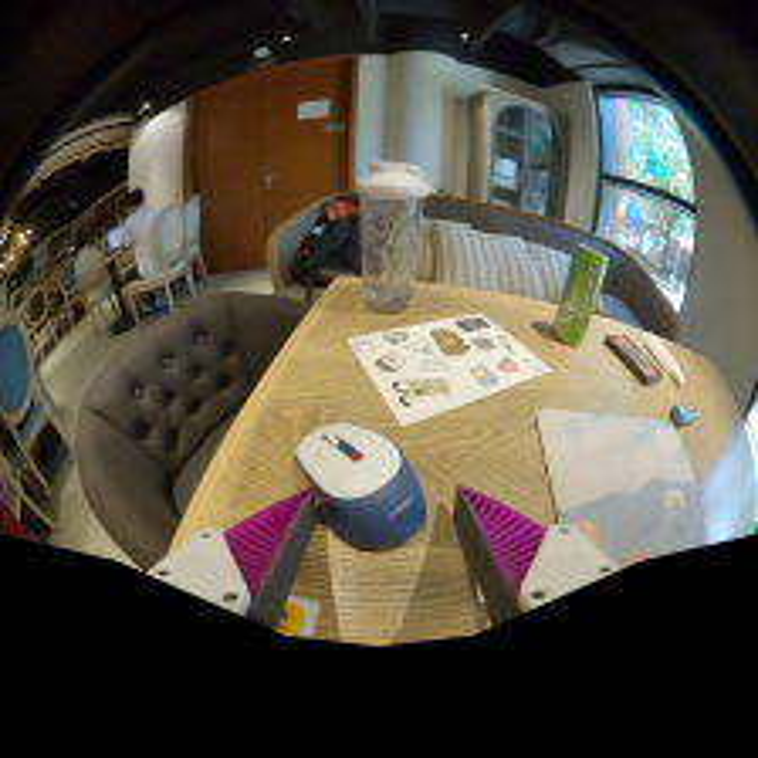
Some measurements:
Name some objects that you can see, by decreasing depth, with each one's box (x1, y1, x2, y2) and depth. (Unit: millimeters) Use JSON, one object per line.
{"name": "white wooden chair", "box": [183, 196, 206, 277], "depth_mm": 2116}
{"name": "white wooden chair", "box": [125, 203, 196, 321], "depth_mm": 1694}
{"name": "black backpack", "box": [291, 200, 362, 305], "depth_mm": 1105}
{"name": "striped cushion", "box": [433, 220, 545, 301], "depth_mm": 1072}
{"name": "brown leather armchair", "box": [74, 291, 308, 568], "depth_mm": 467}
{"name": "white sticker sheet", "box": [349, 315, 552, 426], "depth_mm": 334}
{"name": "clear plastic cup", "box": [359, 162, 433, 311], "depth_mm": 318}
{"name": "green can", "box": [555, 244, 609, 345], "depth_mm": 315}
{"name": "blue and white mouse", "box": [294, 423, 426, 548], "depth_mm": 154}

